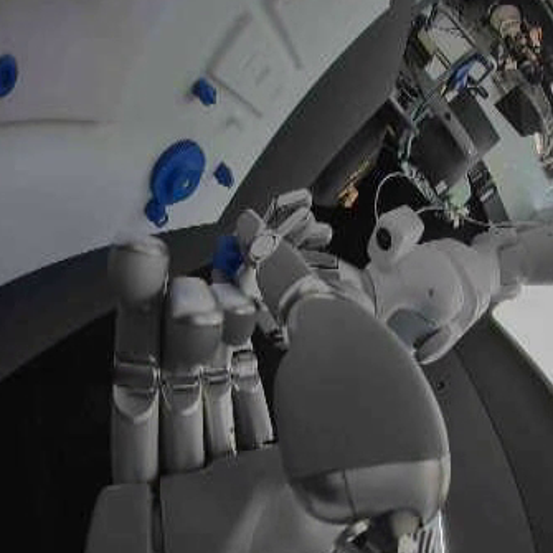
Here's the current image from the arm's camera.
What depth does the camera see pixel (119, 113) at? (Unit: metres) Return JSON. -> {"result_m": 0.116}
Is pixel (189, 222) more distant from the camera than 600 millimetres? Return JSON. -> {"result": false}
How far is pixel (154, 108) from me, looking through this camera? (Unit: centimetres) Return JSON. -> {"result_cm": 13.7}
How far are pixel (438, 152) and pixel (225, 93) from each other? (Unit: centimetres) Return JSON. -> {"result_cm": 133.4}
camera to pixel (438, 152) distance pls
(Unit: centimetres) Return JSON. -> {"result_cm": 101.0}
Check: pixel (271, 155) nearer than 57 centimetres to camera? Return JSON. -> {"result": true}
